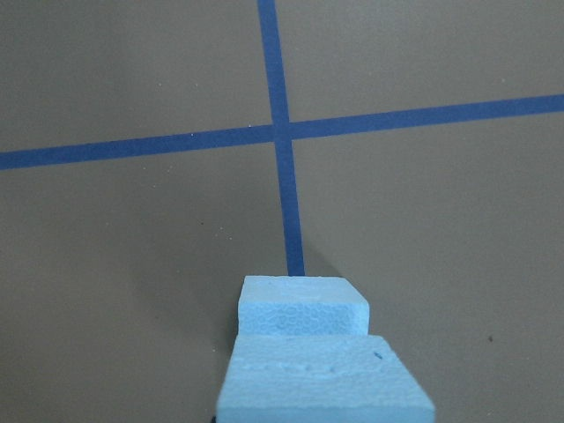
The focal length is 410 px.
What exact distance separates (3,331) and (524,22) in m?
0.35

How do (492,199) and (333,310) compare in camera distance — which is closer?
(333,310)

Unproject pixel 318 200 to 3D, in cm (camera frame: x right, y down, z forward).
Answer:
(2.1, -0.7, 23.8)

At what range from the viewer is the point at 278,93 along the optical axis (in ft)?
0.77

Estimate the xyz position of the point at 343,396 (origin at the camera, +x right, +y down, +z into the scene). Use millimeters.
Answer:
(16, 49, 110)

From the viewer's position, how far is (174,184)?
0.775 feet

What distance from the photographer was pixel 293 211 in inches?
9.38

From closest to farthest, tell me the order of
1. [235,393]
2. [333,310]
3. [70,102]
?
[235,393] < [333,310] < [70,102]

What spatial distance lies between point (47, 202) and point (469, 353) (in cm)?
26.4

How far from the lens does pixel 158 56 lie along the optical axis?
23.1 centimetres

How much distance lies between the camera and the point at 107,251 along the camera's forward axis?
9.37 inches

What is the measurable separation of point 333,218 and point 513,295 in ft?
0.38

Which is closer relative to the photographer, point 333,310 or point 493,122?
point 333,310

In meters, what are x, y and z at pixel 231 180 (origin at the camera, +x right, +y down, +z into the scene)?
(-0.029, -0.019, 0.237)

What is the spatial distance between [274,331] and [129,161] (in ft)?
0.43

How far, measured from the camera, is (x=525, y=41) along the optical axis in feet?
0.77

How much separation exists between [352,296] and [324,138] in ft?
0.31

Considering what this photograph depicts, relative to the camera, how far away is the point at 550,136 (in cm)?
23.7

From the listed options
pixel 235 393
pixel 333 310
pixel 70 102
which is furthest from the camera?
pixel 70 102

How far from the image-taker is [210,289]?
0.789ft

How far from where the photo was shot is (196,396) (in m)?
0.24

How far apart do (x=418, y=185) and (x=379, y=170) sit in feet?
0.08

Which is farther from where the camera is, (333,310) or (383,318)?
(383,318)
